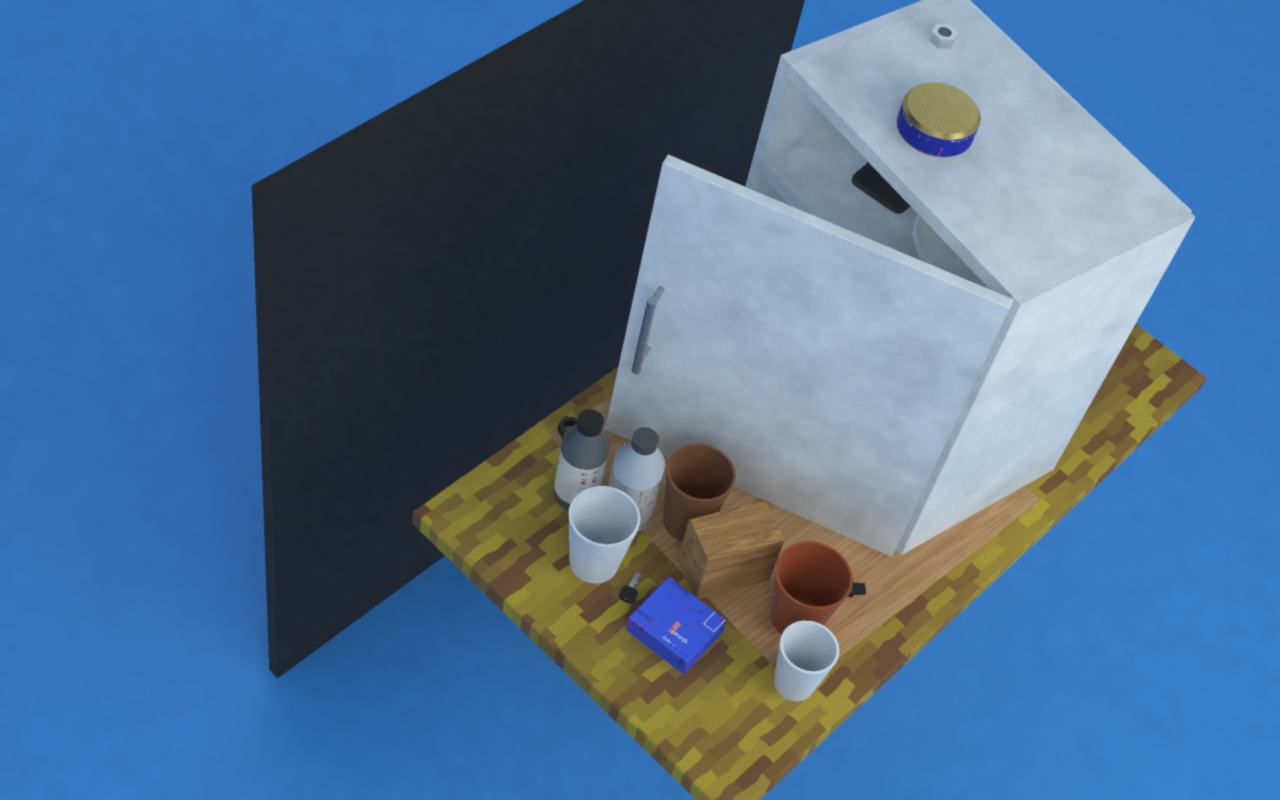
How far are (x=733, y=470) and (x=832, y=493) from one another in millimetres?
130

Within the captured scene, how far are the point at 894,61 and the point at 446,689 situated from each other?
4.295 ft

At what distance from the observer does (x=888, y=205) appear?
2.10 meters

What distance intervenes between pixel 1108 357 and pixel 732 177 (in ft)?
2.94

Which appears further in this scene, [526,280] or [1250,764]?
[1250,764]

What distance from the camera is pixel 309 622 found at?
2.79 meters

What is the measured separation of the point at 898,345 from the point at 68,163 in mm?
2014

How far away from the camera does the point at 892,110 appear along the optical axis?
1.99 meters

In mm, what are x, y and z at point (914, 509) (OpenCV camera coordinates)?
(317, 127, 2124)

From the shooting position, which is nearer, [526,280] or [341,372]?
[341,372]

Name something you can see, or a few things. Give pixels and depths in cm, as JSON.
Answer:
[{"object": "cup", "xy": [809, 584], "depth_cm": 213.7}, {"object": "key", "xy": [630, 590], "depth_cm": 212.5}]

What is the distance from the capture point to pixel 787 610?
2.07 m

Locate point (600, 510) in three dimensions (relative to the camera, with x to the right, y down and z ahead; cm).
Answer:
(-4.6, 12.7, 211.7)

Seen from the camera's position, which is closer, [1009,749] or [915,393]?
[915,393]

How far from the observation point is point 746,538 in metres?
2.09

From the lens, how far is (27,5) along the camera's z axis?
11.919 ft

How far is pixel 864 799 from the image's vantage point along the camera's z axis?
9.361ft

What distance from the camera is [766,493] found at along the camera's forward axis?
2.22 meters
